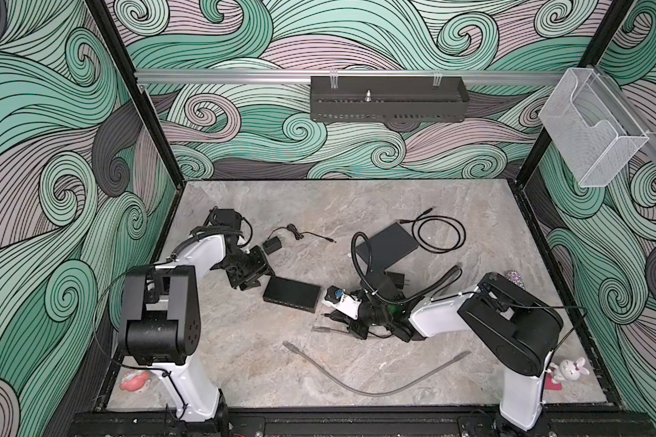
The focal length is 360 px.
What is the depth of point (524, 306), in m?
0.52
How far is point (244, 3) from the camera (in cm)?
85.7
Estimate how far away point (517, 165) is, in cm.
124.9
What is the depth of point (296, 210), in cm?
117.2
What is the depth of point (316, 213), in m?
1.17
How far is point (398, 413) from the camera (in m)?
0.79
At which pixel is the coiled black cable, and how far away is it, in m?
(417, 222), 1.132 m
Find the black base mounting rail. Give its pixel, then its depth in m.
(83, 429), 0.767 m
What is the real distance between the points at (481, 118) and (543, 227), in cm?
41.6
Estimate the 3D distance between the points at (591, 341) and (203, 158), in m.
1.27
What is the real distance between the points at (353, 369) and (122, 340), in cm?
52.5
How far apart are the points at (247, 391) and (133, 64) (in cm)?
88.5
